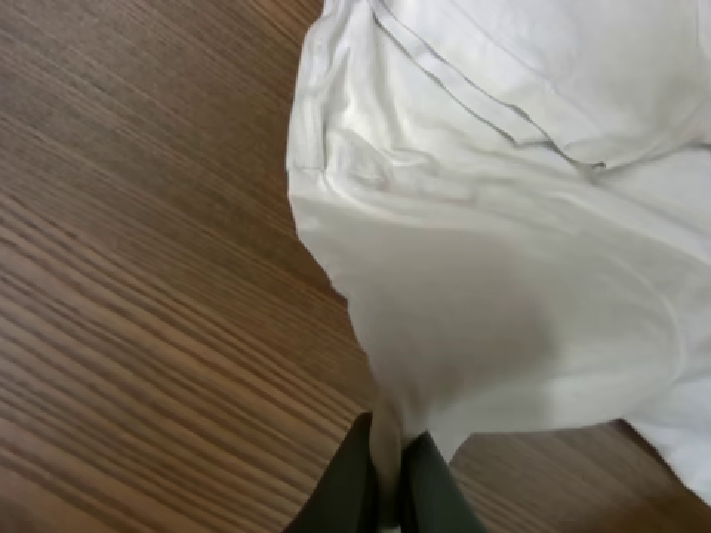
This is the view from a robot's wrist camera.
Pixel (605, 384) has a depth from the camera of 28.3cm.
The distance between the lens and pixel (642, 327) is 27.8cm.
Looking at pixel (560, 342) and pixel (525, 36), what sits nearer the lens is pixel (525, 36).
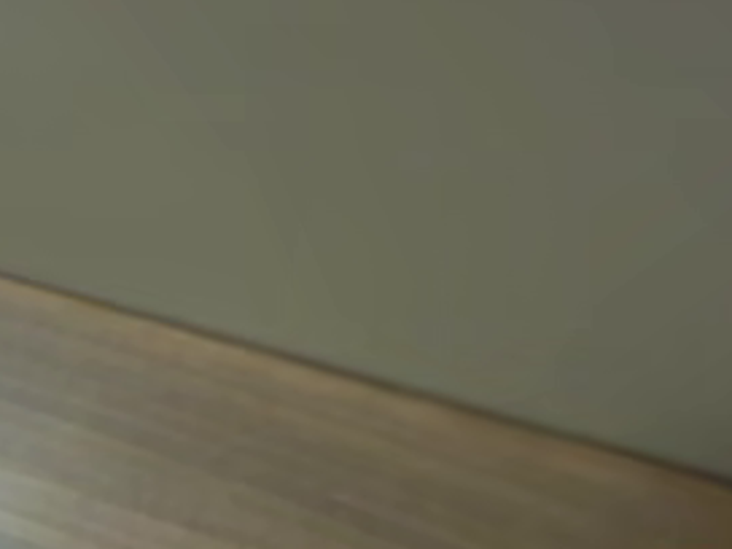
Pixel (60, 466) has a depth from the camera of 52.3cm.
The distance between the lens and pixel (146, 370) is 57.7cm.
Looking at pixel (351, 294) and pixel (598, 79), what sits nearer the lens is pixel (598, 79).
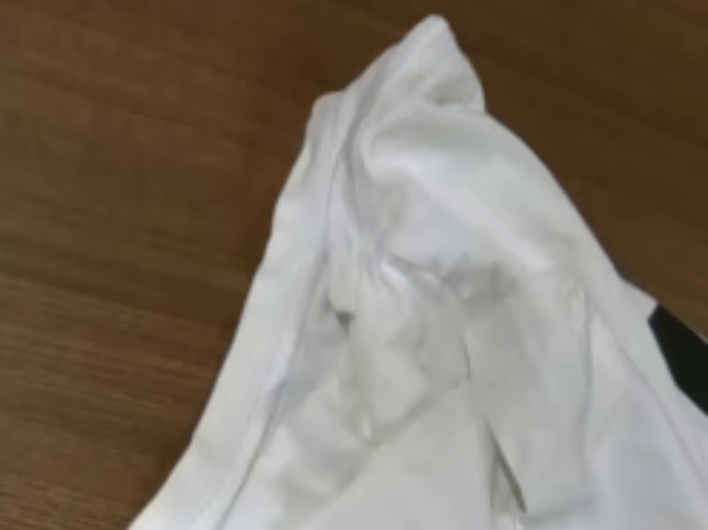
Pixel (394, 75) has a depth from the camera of 32.8cm.
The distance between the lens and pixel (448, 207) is 31.2cm.
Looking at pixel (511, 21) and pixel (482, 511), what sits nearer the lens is pixel (482, 511).
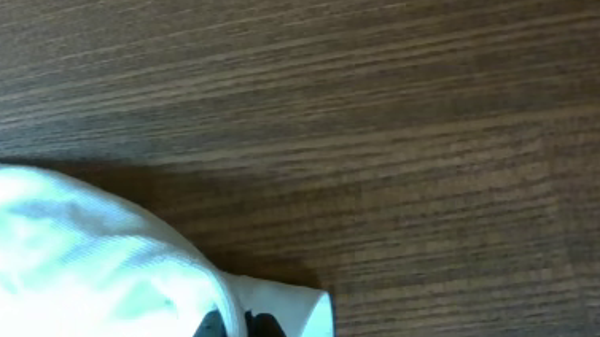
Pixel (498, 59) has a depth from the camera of 15.5cm.
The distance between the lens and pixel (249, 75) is 16.1cm.
